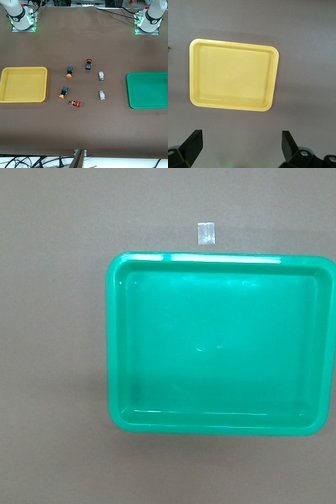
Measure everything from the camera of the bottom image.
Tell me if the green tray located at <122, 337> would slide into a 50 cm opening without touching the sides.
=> yes
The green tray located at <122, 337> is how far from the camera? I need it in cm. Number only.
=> 54.6
